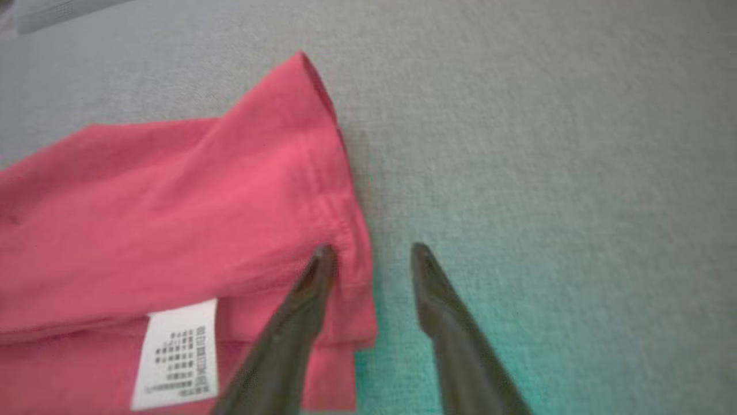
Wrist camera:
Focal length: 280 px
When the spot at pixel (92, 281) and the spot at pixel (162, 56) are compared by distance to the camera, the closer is the spot at pixel (92, 281).
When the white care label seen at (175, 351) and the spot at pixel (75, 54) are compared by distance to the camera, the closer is the white care label seen at (175, 351).
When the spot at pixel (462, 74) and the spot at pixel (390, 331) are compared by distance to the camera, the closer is the spot at pixel (390, 331).
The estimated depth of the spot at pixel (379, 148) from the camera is 14.3cm.
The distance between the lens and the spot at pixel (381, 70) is 16.4cm.
